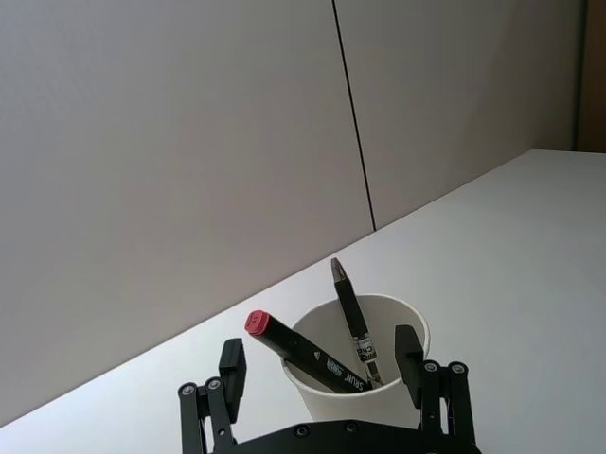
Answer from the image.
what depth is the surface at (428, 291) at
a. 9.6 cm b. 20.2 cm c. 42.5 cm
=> c
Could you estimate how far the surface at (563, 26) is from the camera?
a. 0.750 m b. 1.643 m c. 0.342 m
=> a
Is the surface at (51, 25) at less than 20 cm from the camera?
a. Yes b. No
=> b
